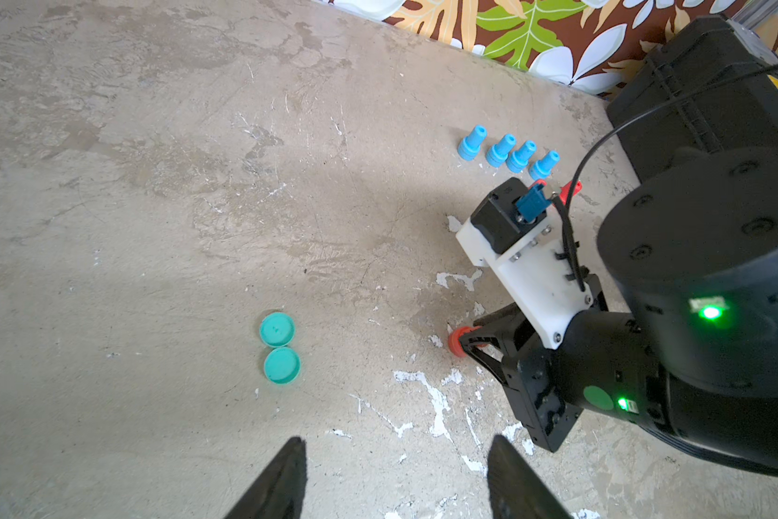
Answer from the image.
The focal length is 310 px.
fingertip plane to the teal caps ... 0.14 metres.
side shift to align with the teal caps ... 0.10 metres left.
